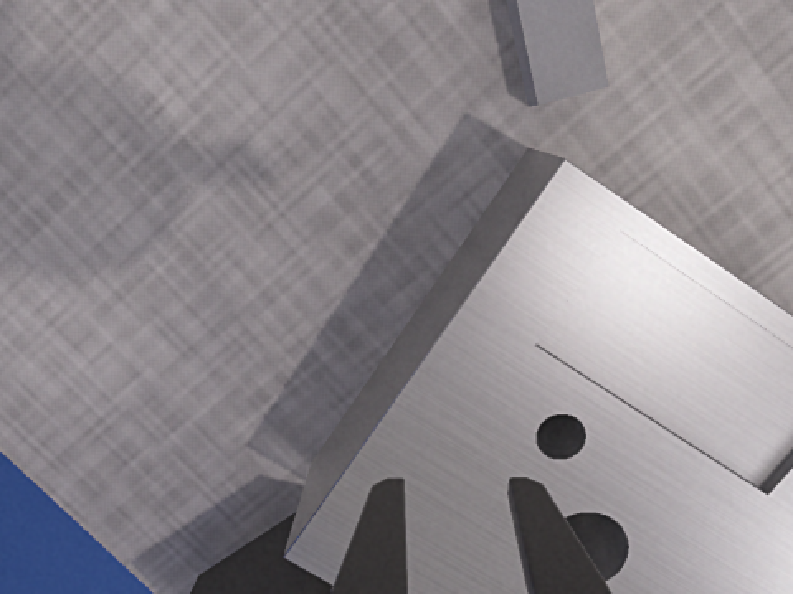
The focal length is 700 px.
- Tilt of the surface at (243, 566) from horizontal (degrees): 90
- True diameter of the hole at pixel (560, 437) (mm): 18
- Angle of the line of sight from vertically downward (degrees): 15
